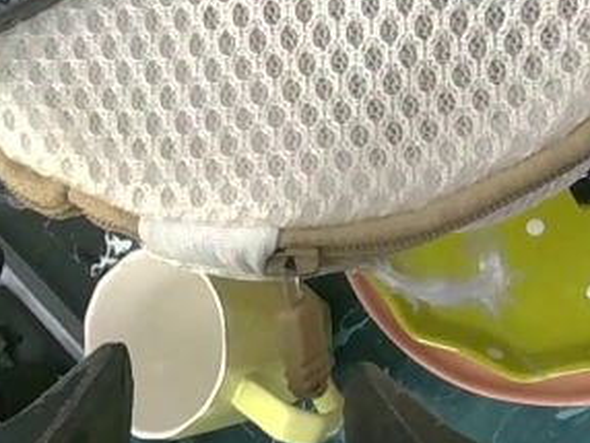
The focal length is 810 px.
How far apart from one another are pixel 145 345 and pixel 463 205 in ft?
0.83

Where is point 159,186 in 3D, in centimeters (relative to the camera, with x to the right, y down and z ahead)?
(-2.2, -0.6, 13.3)

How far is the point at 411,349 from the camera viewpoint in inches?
14.53

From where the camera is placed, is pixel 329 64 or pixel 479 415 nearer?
pixel 329 64

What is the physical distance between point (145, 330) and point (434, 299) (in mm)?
132

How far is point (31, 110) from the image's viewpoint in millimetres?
134

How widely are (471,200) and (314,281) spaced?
1.005 ft

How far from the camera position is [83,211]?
13.9 cm

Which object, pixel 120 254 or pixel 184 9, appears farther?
pixel 120 254

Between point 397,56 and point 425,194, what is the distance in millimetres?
22

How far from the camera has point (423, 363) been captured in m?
0.37

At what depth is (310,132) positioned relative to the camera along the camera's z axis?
0.13 meters

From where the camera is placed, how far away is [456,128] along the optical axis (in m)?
0.13

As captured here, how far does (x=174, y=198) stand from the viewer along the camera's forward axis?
0.13m

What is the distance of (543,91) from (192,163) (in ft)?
0.18

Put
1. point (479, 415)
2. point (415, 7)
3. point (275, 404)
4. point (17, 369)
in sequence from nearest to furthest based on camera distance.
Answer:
1. point (415, 7)
2. point (275, 404)
3. point (479, 415)
4. point (17, 369)

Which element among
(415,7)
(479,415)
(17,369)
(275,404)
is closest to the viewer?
(415,7)

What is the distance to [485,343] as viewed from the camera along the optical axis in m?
0.35

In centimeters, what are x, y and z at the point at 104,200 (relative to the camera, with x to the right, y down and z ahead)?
(-3.2, -0.3, 13.5)

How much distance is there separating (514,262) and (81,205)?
0.26 meters

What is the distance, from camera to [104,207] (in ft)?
0.45

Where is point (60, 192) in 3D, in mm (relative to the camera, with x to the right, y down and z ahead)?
(-40, -5, 137)

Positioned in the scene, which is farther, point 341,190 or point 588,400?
point 588,400
